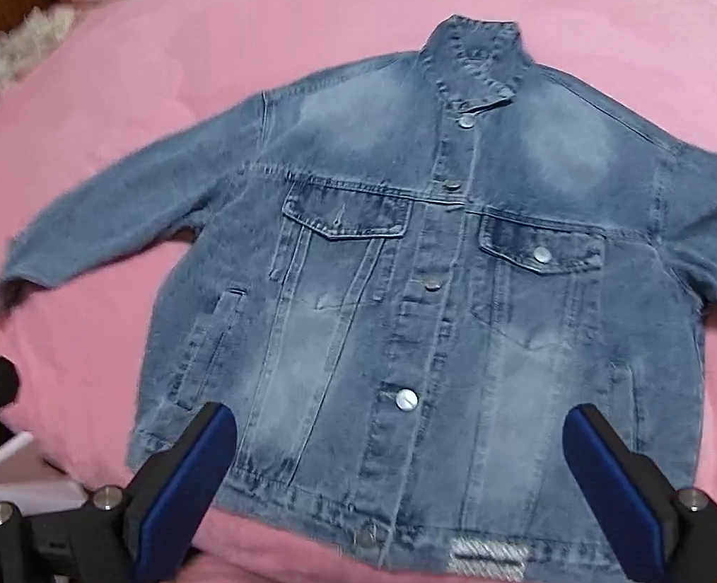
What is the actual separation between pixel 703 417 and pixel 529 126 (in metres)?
0.362

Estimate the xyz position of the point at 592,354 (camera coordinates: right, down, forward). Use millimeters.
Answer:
(199, 55, 332)

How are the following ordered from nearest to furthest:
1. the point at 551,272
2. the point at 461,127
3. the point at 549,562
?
the point at 549,562 < the point at 551,272 < the point at 461,127

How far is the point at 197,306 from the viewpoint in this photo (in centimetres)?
41.5

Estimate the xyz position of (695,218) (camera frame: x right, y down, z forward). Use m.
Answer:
(0.344, -0.074, 0.343)

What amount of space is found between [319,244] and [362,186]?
7.6 cm

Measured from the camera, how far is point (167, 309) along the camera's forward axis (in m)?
0.419

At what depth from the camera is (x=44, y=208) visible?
0.557 meters

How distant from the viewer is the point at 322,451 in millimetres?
346

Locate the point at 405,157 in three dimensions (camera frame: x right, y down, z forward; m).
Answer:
(0.049, -0.142, 0.445)

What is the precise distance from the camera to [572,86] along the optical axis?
1.474 feet

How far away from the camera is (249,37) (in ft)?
2.087

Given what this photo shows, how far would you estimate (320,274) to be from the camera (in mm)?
410

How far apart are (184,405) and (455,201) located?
0.327 metres

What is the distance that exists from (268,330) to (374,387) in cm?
11.2

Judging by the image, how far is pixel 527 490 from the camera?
0.302m

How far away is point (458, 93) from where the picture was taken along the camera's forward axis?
1.544 ft

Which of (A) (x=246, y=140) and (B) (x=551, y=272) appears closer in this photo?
(B) (x=551, y=272)

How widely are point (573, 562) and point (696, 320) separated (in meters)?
0.249

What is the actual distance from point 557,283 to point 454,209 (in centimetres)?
12.3

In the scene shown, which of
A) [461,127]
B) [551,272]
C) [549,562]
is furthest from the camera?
[461,127]

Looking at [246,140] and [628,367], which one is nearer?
[628,367]

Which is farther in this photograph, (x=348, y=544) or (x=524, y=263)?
(x=524, y=263)
